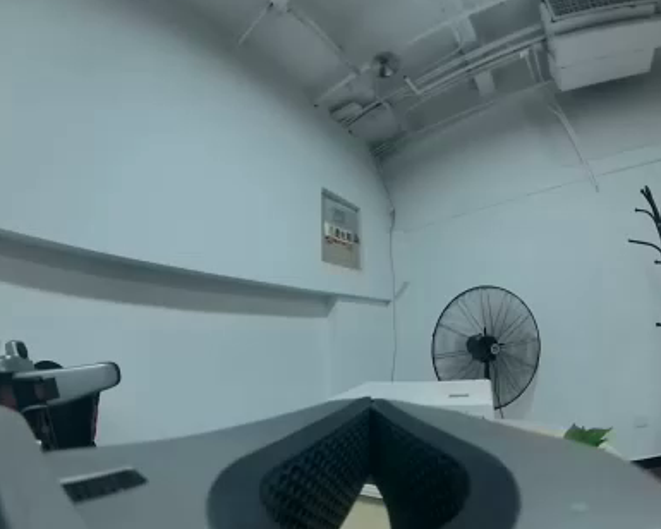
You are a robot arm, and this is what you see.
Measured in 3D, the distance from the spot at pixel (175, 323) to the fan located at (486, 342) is 1.78m.
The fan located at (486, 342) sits 1.43m from the camera.
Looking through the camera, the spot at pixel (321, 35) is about 1.46m away.
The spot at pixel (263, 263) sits 1.42m from the camera.
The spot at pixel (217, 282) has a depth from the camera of 1.38m.
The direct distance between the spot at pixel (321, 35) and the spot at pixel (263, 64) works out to 0.50m.
